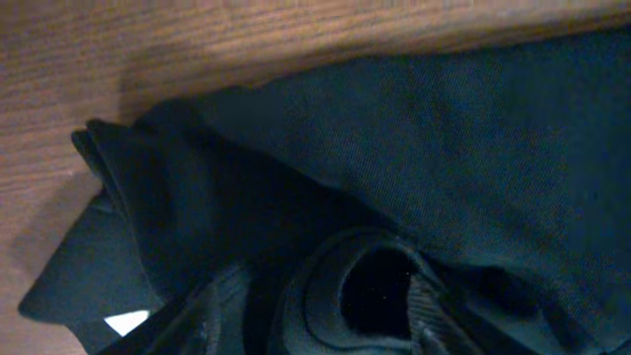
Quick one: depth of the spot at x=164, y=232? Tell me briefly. From the viewpoint of this photo, the spot at x=164, y=232 is 12.9 centimeters away.
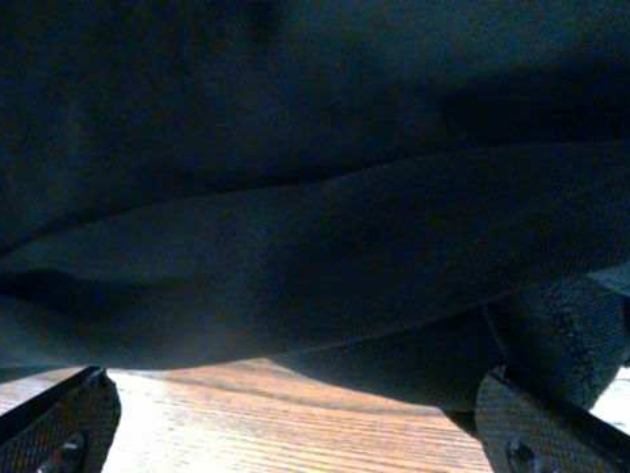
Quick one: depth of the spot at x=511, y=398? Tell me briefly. From the viewpoint of this photo, the spot at x=511, y=398 is 8.3 centimeters away.
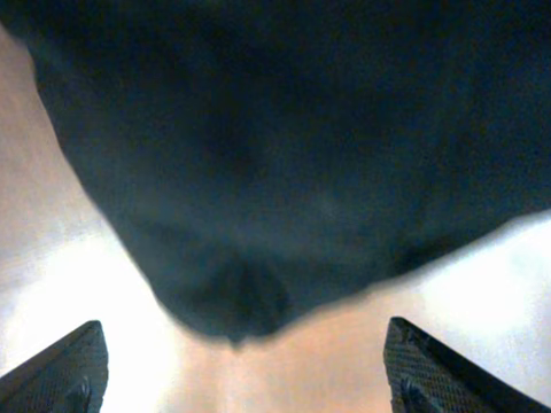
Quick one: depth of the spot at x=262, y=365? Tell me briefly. From the viewpoint of this photo, the spot at x=262, y=365 is 25.3 centimeters away.
